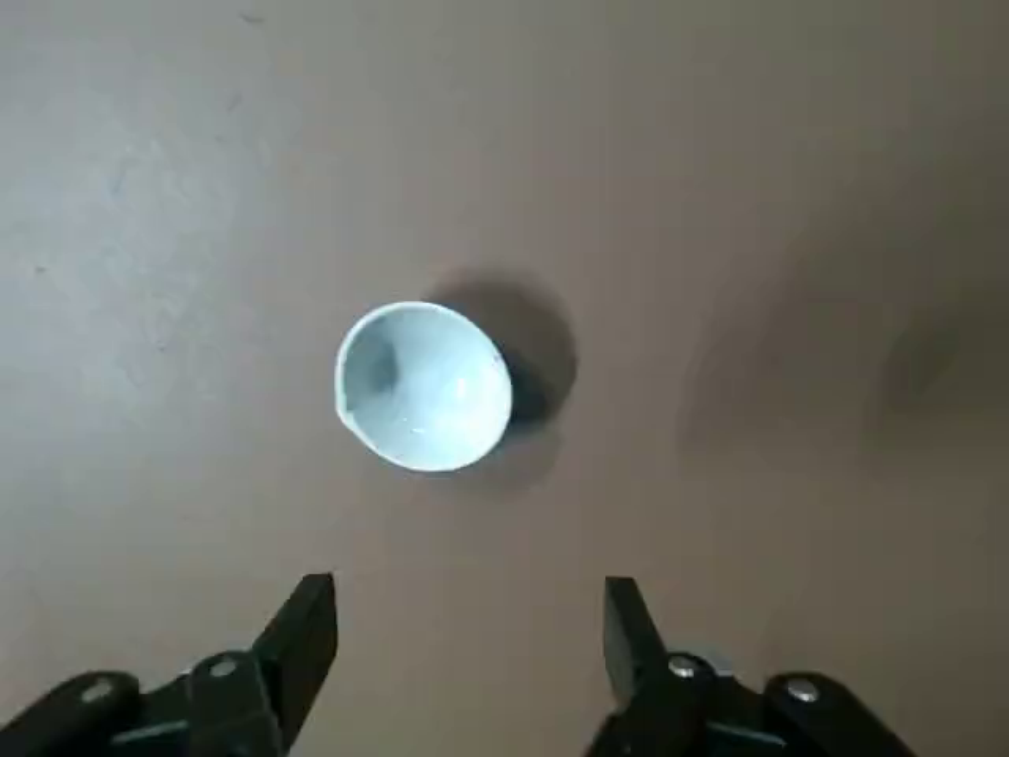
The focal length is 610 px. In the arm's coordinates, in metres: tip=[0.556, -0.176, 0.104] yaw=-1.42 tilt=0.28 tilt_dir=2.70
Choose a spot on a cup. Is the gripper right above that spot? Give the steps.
Cup: pixel (424, 388)
Spot straight below the gripper: (524, 432)
Offset right in the picture ≈ -0.040 m
Offset up in the picture ≈ 0.019 m
Picture right, in the arm's axes = (cos(yaw), sin(yaw)) = (cos(-1.42), sin(-1.42)) = (0.150, -0.989)
Picture up, in the arm's axes = (-sin(yaw), cos(yaw)) = (0.989, 0.150)
Move = offset right × picture right + offset up × picture up = -0.040 × (0.150, -0.989) + 0.019 × (0.989, 0.150) = (0.013, 0.042) m
New position = tip + move = (0.556, -0.176) + (0.013, 0.042) = (0.569, -0.134) m
Length of the move = √(0.013² + 0.042²) = 0.044 m
Lined up (within 0.02 m)? 0.044 ≥ 0.02, so no
